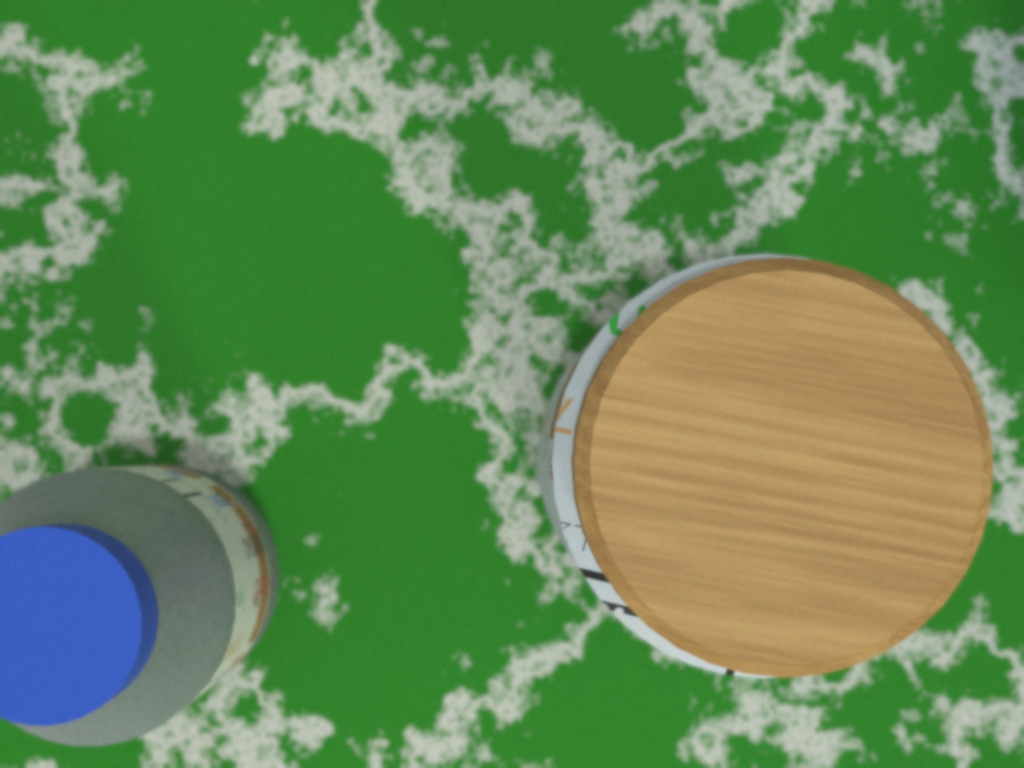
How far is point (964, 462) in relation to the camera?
0.238 metres

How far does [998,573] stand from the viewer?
0.366 m

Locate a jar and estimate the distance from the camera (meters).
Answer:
(769, 466), 0.238 meters

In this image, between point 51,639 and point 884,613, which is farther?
point 51,639

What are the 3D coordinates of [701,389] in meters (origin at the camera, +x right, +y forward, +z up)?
(0.026, 0.238, -0.001)

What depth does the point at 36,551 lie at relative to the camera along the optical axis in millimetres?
266

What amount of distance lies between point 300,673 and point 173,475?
0.199ft

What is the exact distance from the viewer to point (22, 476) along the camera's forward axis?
365 mm

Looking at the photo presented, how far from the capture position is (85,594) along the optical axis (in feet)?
0.871

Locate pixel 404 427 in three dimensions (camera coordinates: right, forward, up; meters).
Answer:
(-0.022, 0.366, -0.009)

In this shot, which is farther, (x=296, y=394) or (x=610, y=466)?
(x=296, y=394)

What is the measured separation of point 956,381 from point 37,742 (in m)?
0.215

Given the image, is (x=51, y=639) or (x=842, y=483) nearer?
(x=842, y=483)

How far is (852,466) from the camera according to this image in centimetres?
23.8

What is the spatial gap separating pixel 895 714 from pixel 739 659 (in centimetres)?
14.0

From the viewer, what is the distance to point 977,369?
1.206 ft

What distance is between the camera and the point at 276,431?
0.366 m

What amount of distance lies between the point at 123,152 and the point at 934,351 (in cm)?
19.5
